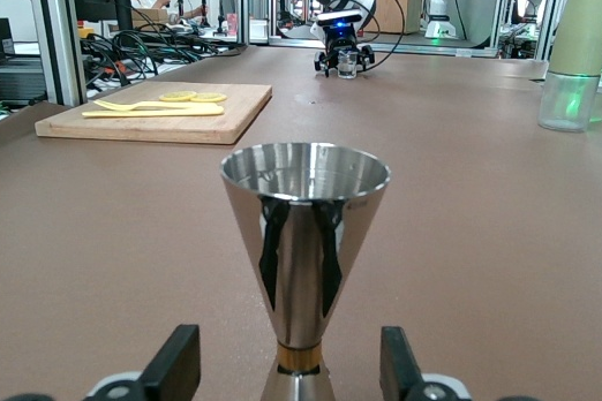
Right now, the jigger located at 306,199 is 3.3 inches from the gripper tips.
